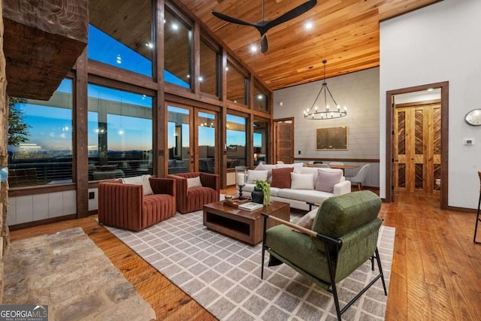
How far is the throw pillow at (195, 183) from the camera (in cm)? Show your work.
Edges: (187, 183), (200, 181)
Physical size: about 29.2 cm
Apparent size = sqrt((200 - 187)^2 + (183 - 181)^2) = 13 px
Focal length: about 210 px
Distance = focal length * physical size / apparent size = 210 * 29.2 / 13 = 471.7 cm
